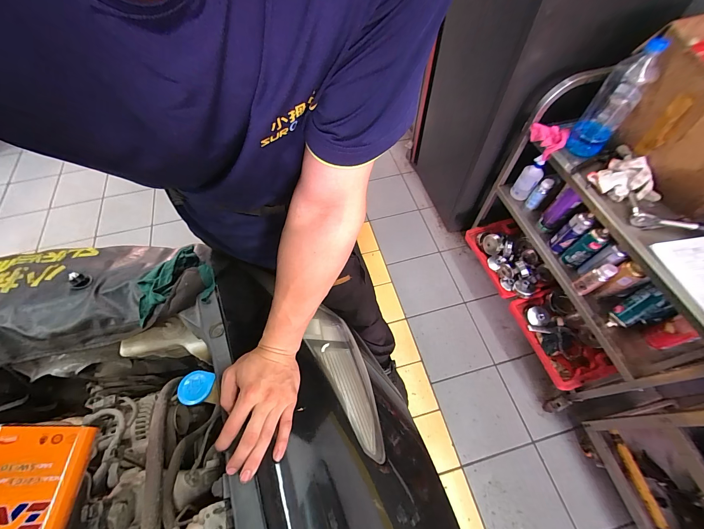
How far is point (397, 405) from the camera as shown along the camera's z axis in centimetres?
67.3

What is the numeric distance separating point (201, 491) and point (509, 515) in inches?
43.55

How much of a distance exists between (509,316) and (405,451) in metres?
1.027

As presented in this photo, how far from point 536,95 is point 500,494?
1432 millimetres

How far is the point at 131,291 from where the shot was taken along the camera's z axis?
675 millimetres

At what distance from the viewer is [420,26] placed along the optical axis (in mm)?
225

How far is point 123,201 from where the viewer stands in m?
1.910

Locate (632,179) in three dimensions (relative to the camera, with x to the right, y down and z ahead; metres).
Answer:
(0.812, -0.246, 0.886)

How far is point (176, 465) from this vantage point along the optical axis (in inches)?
20.54

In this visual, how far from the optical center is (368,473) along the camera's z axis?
596mm

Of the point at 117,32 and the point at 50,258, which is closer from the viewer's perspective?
the point at 117,32

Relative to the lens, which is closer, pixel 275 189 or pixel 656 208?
pixel 275 189

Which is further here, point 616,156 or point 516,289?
point 516,289

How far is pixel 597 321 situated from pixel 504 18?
1000 mm

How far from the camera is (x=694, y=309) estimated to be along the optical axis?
71.6 cm

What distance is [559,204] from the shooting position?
1094 mm

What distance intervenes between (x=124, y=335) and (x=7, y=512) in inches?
13.17

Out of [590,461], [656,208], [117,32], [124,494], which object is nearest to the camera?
[117,32]

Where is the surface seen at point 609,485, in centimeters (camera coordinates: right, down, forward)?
(92.1, 79.0, 109.7)

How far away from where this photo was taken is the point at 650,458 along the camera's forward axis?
1.108 m

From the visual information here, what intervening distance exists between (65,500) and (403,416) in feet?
1.828

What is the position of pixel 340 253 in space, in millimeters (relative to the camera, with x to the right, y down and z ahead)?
(-15, -14, 376)

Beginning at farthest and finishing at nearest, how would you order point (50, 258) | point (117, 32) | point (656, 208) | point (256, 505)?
point (656, 208) > point (50, 258) > point (256, 505) > point (117, 32)
